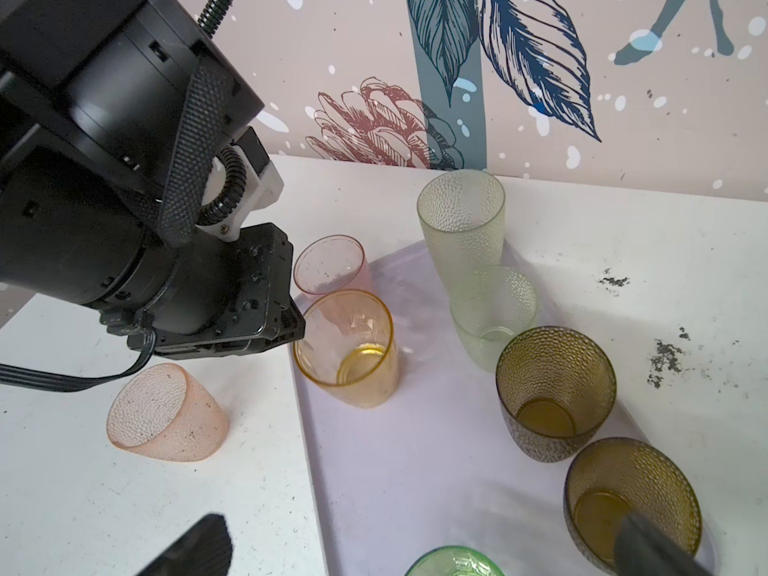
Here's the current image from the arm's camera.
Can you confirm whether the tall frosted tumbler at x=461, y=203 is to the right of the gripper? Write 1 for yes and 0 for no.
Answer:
1
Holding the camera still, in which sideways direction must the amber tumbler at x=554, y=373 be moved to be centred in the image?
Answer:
Left.
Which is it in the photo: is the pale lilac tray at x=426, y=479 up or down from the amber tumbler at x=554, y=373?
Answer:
Down.
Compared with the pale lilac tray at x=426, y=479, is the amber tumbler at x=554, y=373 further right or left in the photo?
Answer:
Right.
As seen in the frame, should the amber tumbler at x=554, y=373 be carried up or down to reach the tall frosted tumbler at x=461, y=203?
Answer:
Up.
